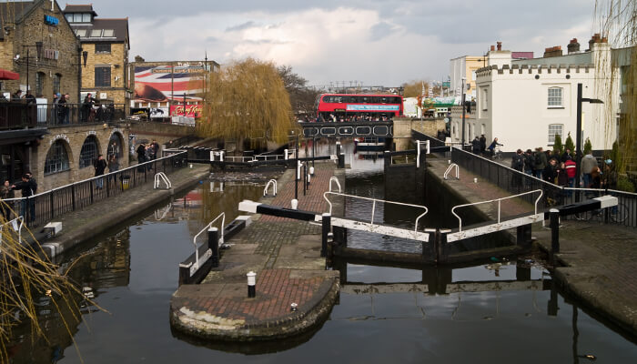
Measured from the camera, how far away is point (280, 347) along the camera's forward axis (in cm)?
1053

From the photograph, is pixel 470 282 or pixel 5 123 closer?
pixel 470 282

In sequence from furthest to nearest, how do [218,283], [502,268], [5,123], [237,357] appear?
1. [5,123]
2. [502,268]
3. [218,283]
4. [237,357]

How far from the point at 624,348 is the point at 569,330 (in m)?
1.22

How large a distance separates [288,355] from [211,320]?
147 centimetres

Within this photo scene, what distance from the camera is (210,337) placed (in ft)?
34.7

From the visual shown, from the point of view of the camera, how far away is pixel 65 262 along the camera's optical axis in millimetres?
16125

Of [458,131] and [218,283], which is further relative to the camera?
[458,131]

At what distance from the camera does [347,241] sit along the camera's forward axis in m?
18.8

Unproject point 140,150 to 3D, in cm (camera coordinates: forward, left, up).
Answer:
(3628, 1027, 181)

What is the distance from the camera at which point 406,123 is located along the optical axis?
70.3 m

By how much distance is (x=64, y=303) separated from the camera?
1286cm

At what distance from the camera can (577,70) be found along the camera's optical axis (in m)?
35.8

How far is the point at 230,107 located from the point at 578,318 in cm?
3778

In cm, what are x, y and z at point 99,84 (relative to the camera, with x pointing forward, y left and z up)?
(5731, 1996, 892)

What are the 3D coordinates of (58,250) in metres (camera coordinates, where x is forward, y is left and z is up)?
(16.38, 6.77, -1.79)

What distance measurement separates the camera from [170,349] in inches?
415

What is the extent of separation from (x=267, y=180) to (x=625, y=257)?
80.2 ft

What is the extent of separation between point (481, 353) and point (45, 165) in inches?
851

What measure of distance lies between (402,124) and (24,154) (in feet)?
166

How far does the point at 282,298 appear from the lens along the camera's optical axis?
11922mm

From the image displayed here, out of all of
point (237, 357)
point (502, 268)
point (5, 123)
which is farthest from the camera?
point (5, 123)

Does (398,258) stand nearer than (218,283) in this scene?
No
